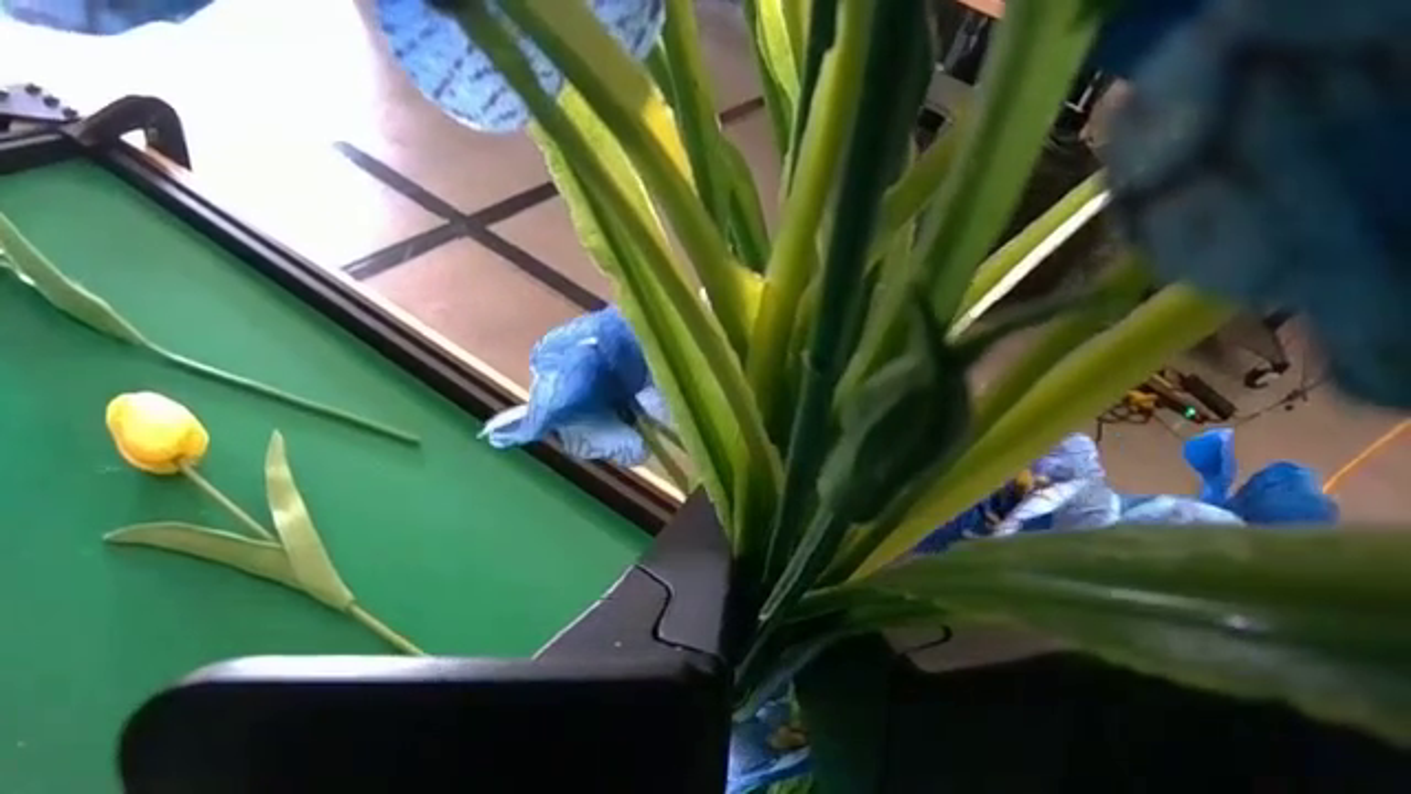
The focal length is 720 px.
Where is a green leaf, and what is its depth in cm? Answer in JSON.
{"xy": [316, 574], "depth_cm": 34.9}
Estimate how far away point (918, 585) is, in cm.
7.0
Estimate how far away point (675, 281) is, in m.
0.09
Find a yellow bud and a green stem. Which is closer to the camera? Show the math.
Yellow bud: pixel (159, 433), depth ≈ 35.4 cm
Green stem: pixel (179, 360), depth ≈ 42.1 cm
Comparison: 35.4 < 42.1
Closer: yellow bud
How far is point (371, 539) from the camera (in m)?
0.38
